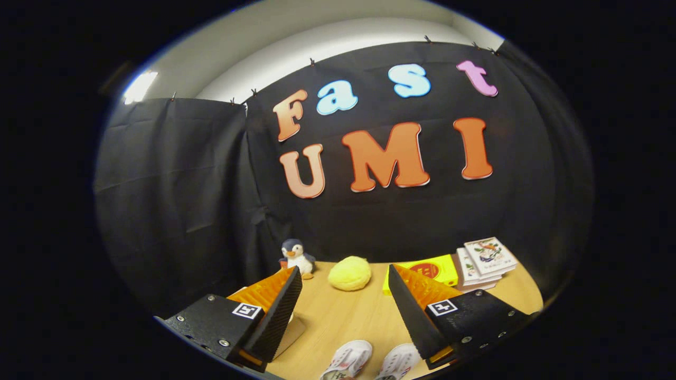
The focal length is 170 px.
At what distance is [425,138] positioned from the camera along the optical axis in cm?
62.0

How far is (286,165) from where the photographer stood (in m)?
0.956

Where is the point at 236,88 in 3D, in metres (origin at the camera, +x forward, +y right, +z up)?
(1.067, -0.994, 1.155)

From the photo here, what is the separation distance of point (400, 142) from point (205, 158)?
3.598ft

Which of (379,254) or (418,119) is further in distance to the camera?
(379,254)

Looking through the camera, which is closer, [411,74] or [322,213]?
[411,74]

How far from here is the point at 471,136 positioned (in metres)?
0.532

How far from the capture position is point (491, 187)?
0.539 m

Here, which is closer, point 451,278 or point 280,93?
point 451,278

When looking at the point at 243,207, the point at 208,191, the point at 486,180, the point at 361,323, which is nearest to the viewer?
the point at 361,323

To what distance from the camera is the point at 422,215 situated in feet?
2.280

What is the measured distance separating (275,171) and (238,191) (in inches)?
11.85

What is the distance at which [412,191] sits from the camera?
69.6cm

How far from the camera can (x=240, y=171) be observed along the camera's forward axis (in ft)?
3.293

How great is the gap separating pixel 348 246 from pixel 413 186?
484 millimetres

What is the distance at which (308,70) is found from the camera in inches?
29.75

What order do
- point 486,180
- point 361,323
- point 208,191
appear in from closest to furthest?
point 361,323 < point 486,180 < point 208,191

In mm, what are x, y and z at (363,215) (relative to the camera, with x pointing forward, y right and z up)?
(814, 96, -103)

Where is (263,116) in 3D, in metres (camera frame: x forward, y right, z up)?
(0.959, -0.533, 0.615)

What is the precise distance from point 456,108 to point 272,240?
135.5cm

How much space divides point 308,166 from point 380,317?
841mm

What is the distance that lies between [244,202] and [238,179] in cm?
17.9

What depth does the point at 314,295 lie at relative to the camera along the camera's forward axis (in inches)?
21.79
